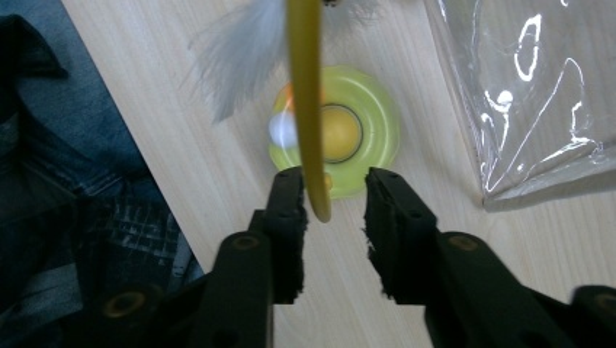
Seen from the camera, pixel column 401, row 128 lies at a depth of 257 millimetres.
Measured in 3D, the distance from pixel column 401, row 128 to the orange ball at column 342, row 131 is 79 millimetres.
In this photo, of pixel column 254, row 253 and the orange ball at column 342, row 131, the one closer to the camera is pixel column 254, row 253.
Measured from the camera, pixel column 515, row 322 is 49 millimetres away.
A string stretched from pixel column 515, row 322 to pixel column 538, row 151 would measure 275 millimetres.
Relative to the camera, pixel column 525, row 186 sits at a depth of 270 millimetres.
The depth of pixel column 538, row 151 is 266 millimetres.
